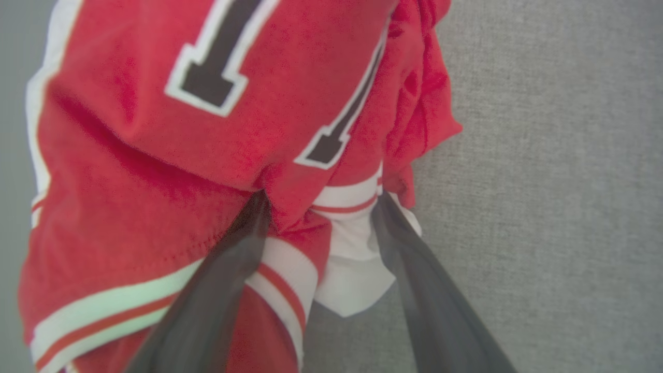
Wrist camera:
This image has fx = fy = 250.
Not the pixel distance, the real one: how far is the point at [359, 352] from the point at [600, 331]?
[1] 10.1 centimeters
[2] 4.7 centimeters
[1] 10.1 centimeters

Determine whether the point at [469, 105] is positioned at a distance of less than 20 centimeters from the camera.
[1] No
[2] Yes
[2] Yes

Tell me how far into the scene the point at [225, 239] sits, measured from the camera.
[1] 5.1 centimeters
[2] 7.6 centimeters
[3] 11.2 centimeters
[2] 7.6 centimeters

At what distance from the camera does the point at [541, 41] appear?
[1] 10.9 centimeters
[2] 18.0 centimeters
[1] 10.9 centimeters

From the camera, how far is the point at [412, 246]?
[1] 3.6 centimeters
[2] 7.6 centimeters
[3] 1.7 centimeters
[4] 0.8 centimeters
[2] 7.6 centimeters

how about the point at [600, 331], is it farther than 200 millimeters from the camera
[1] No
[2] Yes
[1] No

